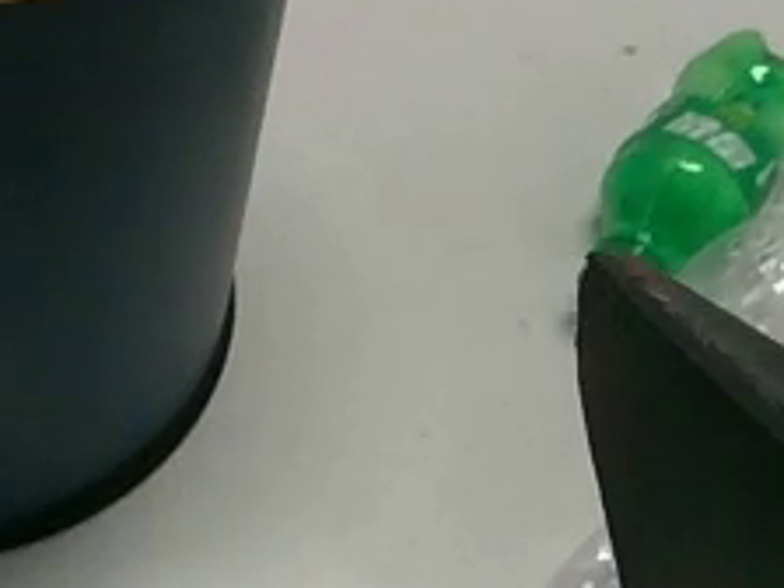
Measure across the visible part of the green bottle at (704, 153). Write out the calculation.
Real size ≈ 5.5 cm
Opposite edges: (656, 114), (764, 202)
Size in the image = sqrt((764 - 656)^2 + (202 - 114)^2) = 139 px
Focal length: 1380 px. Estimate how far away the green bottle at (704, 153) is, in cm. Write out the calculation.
Depth = focal length * real size / size in the image = 1380 * 5.5 / 139 = 54.6 cm
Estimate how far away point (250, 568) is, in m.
0.463
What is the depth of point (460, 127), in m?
0.622
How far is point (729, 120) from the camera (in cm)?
56.2
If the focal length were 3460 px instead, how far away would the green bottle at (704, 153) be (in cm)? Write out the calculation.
Depth = focal length * real size / size in the image = 3460 * 5.5 / 139 = 136.9 cm
